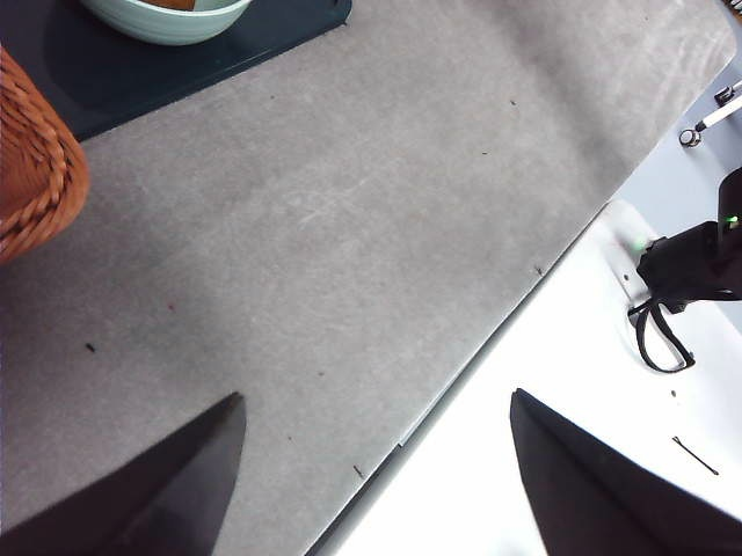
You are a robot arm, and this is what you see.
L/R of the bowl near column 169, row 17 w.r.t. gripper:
left
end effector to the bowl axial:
0.205 meters
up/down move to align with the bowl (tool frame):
up by 0.102 meters
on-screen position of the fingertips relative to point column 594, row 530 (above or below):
above
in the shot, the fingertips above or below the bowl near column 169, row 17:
below
